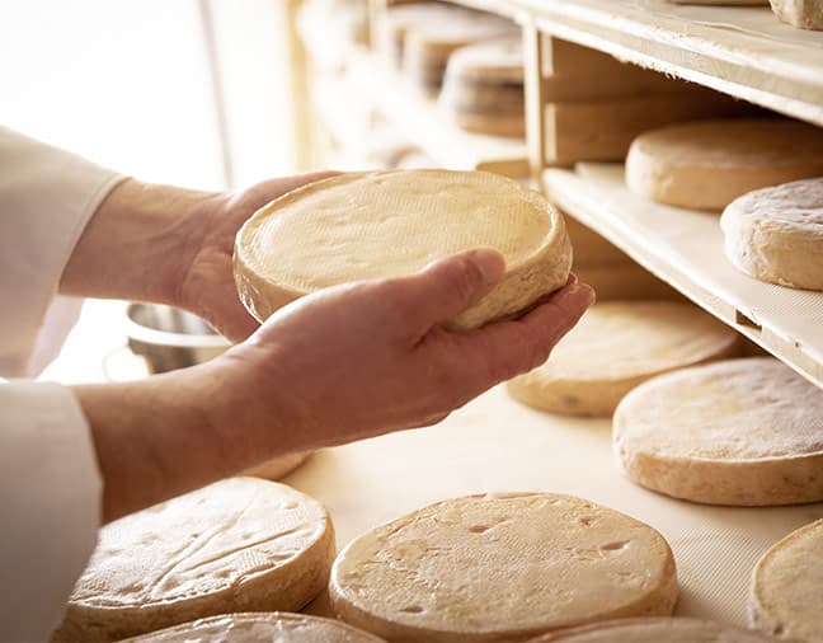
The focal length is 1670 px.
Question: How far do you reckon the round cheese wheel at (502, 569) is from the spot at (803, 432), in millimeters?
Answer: 231 millimeters

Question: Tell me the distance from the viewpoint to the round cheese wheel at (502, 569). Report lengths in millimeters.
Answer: 900 millimeters

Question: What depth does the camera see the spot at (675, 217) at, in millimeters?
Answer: 1098 millimeters

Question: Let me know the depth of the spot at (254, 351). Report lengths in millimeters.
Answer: 817 millimeters

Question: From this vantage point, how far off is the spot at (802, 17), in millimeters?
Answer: 868 millimeters

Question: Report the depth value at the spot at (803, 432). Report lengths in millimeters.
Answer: 1016 millimeters

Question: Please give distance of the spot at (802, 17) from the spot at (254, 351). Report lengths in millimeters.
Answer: 332 millimeters

